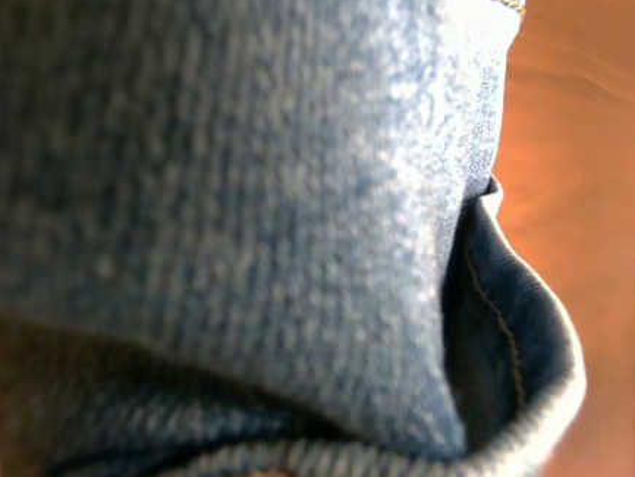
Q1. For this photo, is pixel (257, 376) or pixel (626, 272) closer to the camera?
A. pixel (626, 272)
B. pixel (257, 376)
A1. B.

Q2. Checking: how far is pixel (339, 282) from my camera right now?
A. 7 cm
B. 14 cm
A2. A.

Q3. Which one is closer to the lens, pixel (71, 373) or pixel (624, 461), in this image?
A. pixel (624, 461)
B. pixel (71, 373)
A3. B.

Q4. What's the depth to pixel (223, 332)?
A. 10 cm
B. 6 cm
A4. B.

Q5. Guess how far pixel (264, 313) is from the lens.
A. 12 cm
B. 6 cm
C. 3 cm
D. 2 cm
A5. B.

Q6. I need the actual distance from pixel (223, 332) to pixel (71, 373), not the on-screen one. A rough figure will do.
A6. 2 cm.

